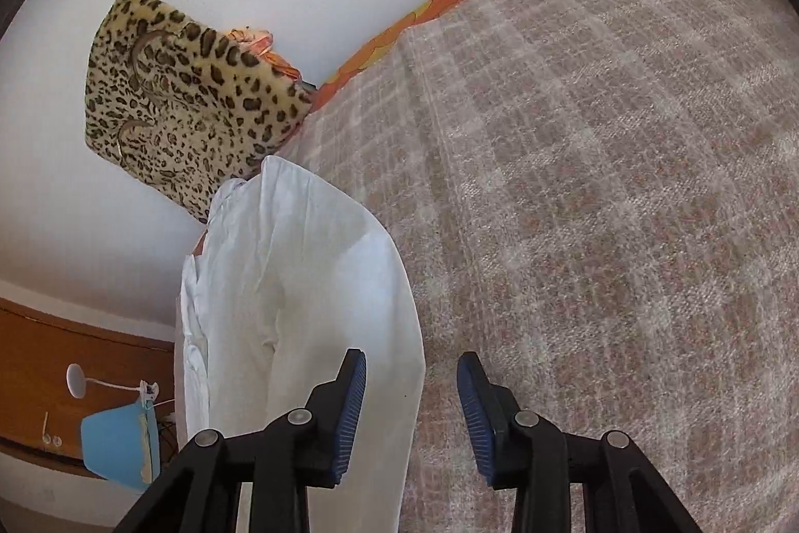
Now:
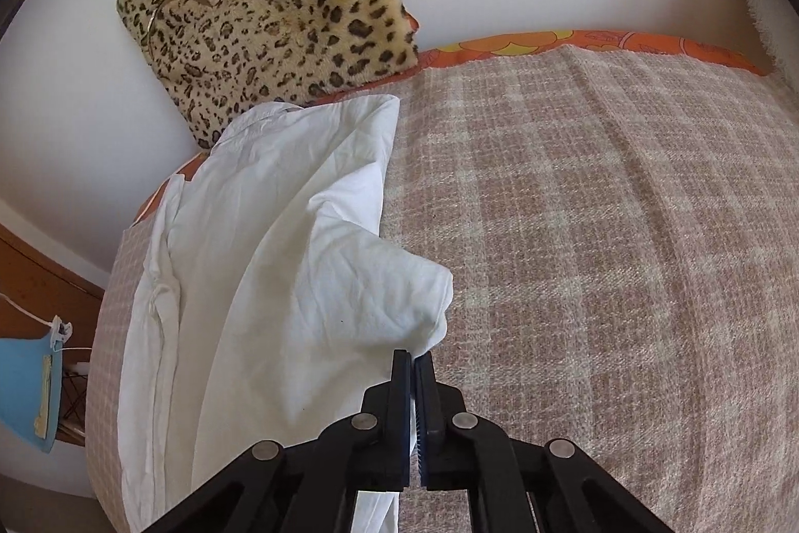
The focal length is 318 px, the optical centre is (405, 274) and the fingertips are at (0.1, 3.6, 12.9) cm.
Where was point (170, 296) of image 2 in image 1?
[197, 352]
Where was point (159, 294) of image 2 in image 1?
[191, 352]
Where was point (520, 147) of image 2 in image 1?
[349, 181]
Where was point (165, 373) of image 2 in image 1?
[204, 408]
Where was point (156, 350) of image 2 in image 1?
[198, 391]
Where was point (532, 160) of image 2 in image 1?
[353, 193]
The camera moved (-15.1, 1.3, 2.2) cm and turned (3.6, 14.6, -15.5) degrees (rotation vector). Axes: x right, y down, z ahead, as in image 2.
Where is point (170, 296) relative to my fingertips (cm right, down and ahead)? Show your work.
In image 1: (197, 352)
Lens distortion: too large to triangulate
Depth by eye ≈ 23.3 cm
Right of the camera ≈ -21.7 cm
Down from the camera ≈ 2.0 cm
Offset = (right, down, depth) − fingertips = (-21.7, 2.0, 23.3) − (0.1, 3.6, 12.9) = (-21.8, -1.6, 10.4) cm
If I closed now, would that point be between the fingertips? no
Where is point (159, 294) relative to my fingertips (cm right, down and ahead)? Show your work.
In image 1: (191, 352)
Lens distortion: too large to triangulate
Depth by eye ≈ 23.0 cm
Right of the camera ≈ -23.0 cm
Down from the camera ≈ 1.8 cm
Offset = (right, down, depth) − fingertips = (-23.0, 1.8, 23.0) − (0.1, 3.6, 12.9) = (-23.1, -1.8, 10.1) cm
If I closed now, would that point be between the fingertips? no
